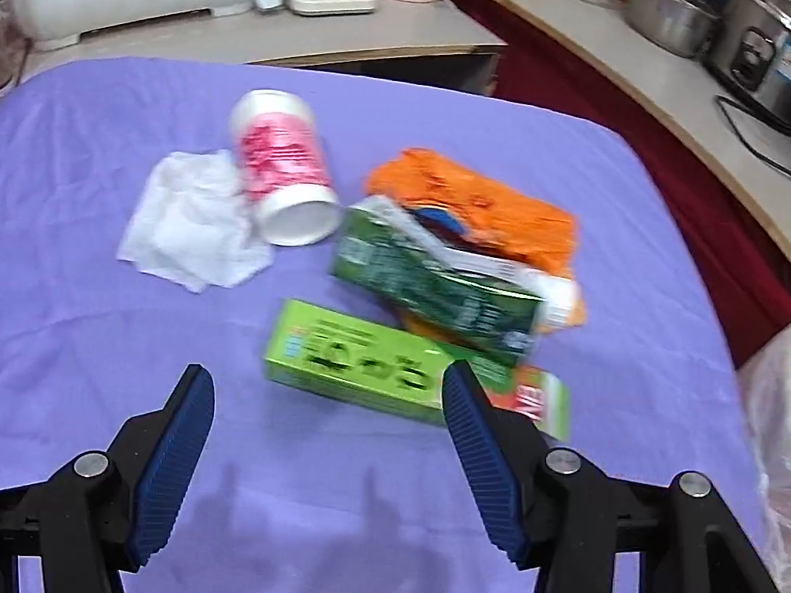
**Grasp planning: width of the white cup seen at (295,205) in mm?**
51 millimetres.

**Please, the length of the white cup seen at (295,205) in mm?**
104 millimetres.

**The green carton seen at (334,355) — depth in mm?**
233 millimetres.

